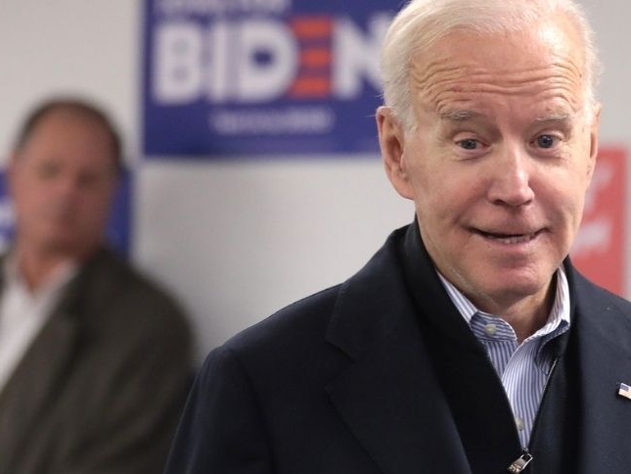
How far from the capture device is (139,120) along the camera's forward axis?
736 cm

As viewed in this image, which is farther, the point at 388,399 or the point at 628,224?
the point at 628,224

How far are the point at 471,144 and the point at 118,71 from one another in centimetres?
457

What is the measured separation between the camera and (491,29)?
286 cm

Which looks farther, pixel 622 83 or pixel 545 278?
pixel 622 83

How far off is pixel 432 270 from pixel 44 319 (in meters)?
4.02

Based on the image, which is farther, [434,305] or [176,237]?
[176,237]

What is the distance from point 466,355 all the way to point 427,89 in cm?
27

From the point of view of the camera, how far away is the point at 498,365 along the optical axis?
3.02 metres

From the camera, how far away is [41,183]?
7.03 m

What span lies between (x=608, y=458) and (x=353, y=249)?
408 centimetres

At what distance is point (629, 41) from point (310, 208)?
93 centimetres

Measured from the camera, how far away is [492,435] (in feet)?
9.53

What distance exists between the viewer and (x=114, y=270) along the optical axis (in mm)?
6999

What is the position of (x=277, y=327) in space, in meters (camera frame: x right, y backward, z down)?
(-0.04, -3.02, 0.09)

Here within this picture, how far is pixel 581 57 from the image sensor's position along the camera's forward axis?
2.97 m

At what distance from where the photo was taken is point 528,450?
2915 mm

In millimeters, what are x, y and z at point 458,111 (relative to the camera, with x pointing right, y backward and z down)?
(137, -2846, -121)

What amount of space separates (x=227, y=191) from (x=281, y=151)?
183mm

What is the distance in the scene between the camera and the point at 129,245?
740 centimetres

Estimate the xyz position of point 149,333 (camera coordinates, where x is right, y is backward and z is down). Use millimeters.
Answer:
(-379, -6759, 220)
